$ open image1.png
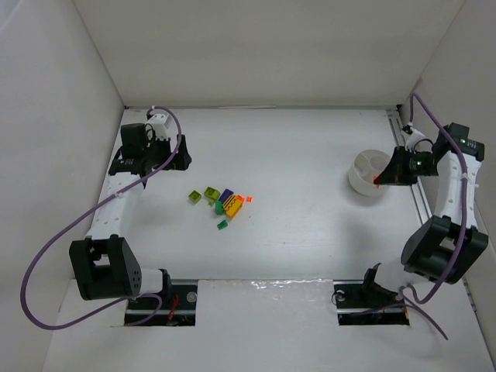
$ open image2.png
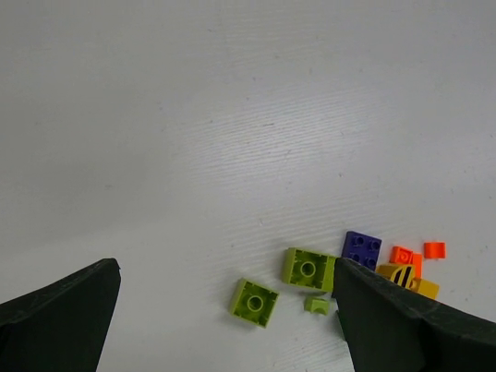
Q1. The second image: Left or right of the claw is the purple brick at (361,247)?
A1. Right, judging by the image.

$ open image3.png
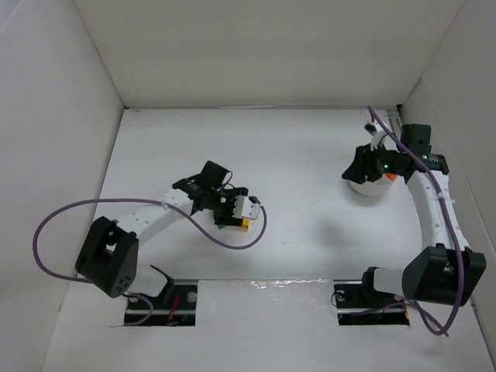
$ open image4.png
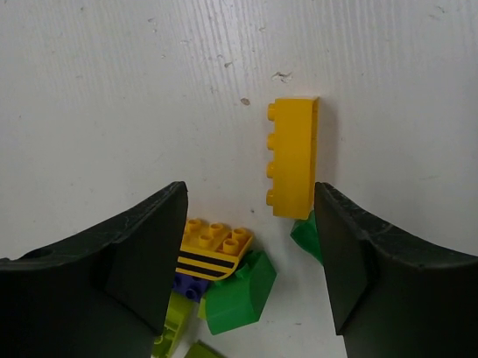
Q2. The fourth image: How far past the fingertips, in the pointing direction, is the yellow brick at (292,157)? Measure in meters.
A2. 0.028 m along the approach axis.

